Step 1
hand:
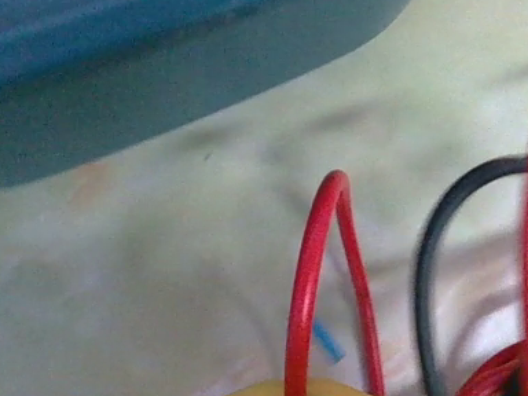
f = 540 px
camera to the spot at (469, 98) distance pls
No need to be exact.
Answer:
13 cm
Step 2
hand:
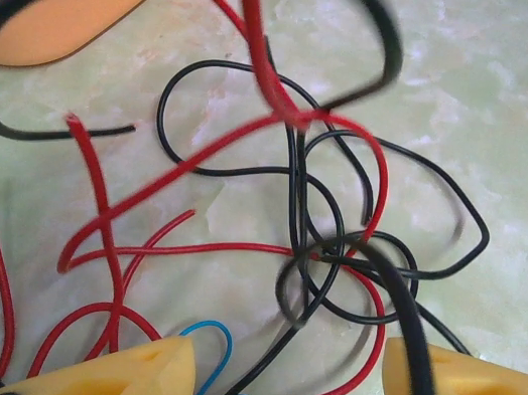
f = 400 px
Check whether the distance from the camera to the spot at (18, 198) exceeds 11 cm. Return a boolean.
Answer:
True
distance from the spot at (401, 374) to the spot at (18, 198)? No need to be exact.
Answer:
18 cm
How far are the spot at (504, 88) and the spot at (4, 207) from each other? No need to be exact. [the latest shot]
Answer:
29 cm
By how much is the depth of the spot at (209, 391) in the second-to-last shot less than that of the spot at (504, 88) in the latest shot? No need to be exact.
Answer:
13 cm
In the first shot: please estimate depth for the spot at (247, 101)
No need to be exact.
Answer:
13 cm
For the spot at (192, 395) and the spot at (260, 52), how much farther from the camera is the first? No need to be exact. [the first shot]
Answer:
3 cm
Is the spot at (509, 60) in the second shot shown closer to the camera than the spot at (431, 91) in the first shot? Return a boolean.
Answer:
False
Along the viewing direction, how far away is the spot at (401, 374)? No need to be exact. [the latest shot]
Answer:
8 cm
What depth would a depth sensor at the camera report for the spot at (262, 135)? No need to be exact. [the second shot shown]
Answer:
21 cm
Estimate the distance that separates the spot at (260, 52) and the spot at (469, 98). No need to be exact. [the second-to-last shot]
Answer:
7 cm
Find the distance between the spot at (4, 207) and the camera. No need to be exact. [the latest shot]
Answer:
18 cm
